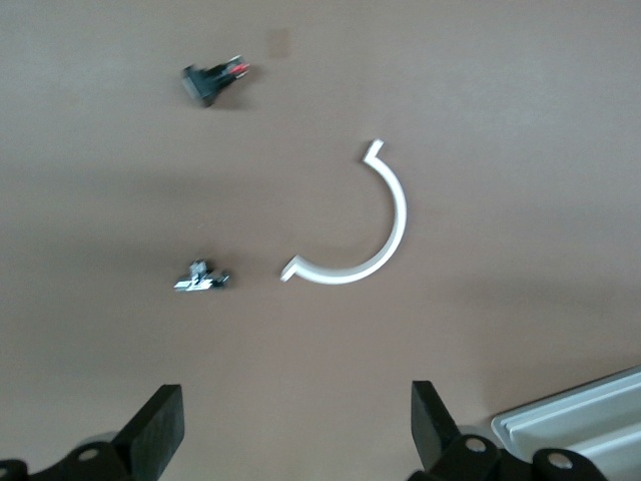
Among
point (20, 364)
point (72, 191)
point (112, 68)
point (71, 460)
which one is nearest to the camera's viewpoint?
point (71, 460)

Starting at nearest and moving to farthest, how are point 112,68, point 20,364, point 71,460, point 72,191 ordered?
1. point 71,460
2. point 112,68
3. point 72,191
4. point 20,364

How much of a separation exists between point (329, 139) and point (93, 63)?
267 mm

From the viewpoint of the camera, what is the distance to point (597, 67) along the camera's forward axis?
42.3cm

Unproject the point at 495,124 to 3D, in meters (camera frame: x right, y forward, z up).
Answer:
(0.195, 0.439, 0.137)

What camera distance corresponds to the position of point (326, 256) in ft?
1.574

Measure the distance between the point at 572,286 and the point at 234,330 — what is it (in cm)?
44.0

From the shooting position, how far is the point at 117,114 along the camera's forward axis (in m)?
0.431

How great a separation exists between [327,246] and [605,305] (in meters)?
0.374

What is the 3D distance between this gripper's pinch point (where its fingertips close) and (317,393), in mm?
398

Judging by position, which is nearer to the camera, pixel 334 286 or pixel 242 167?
pixel 242 167

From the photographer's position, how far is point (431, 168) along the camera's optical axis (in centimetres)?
45.2

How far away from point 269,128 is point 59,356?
412 mm

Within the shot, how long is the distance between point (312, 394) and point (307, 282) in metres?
0.167

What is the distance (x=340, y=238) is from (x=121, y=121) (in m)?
0.282

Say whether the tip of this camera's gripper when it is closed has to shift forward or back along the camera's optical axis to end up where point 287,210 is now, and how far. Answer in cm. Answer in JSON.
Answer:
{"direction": "forward", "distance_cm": 29.9}

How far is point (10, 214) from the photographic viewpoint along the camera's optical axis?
1.511 feet

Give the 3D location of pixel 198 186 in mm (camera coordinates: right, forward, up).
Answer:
(-146, 454, 68)

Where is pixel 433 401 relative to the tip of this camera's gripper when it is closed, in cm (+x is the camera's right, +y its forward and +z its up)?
(4.7, -3.4, 0.9)

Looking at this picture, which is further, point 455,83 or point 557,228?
point 557,228

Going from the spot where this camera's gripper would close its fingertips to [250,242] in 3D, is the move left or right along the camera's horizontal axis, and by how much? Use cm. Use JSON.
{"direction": "left", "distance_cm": 7.8}

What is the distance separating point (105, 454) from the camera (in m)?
0.103

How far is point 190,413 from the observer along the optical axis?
0.542 metres

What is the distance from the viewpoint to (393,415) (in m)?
0.548

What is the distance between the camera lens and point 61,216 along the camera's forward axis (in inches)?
18.18

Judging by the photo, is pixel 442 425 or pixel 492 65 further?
pixel 492 65

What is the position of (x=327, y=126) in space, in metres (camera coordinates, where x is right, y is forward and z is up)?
(0.004, 0.437, 0.133)
